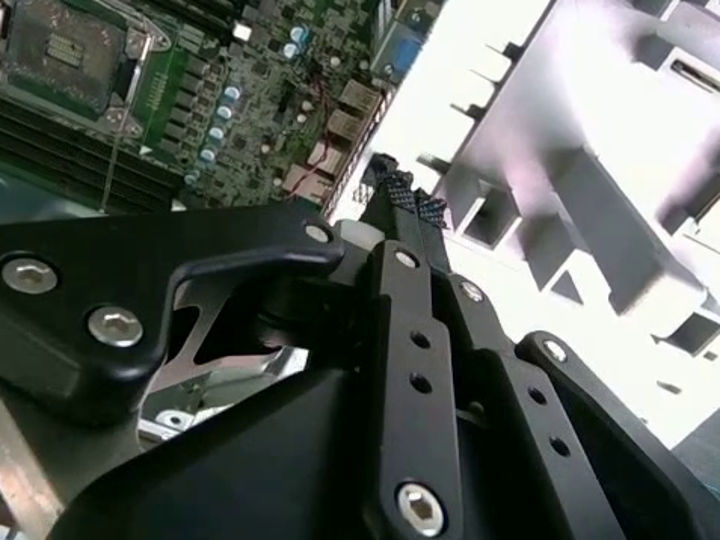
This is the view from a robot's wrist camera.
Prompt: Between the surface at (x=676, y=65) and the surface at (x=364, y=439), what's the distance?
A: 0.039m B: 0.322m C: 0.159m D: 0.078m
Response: B

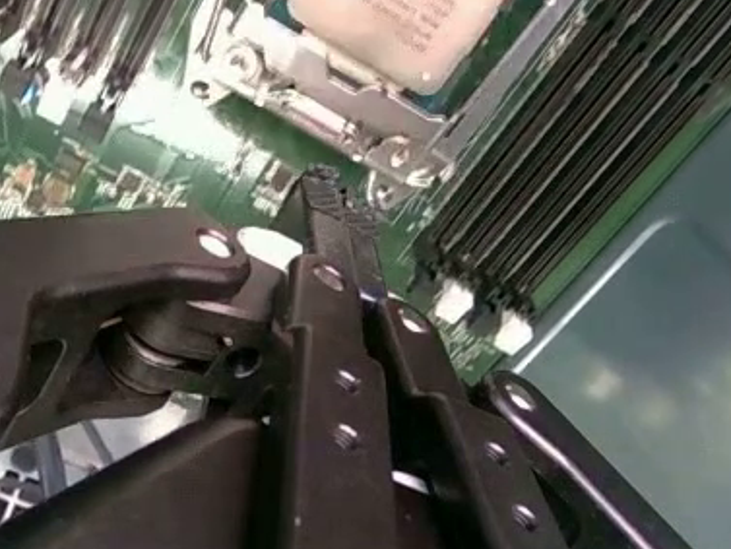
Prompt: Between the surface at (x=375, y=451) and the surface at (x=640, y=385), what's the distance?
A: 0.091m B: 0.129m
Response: B

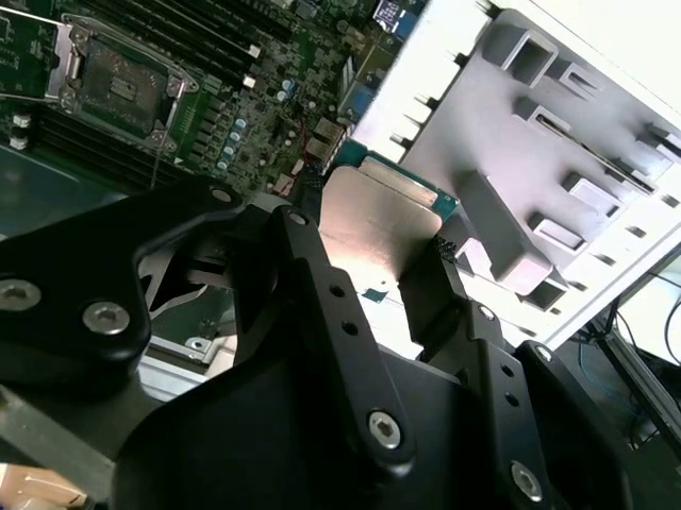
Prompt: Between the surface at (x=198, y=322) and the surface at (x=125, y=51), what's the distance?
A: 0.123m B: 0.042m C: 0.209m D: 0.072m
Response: C

